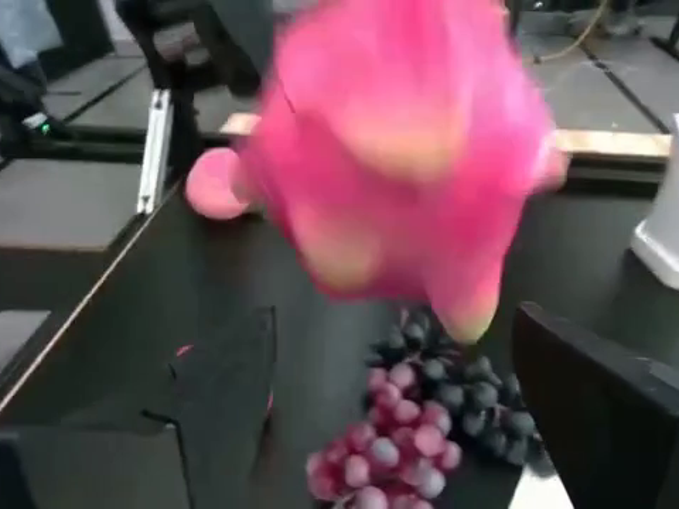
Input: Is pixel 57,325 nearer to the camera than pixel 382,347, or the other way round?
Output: It looks like pixel 382,347 is nearer.
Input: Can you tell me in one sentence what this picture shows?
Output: A blurry, bright pink object with yellowish tips looms over a black surface where red and dark grapes lie, with black gripper parts at the lower edges.
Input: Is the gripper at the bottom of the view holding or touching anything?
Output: Nothing that can be seen
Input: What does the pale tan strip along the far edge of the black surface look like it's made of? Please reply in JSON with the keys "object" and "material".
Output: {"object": "pale tan strip", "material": "wood"}
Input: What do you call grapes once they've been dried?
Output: Raisins
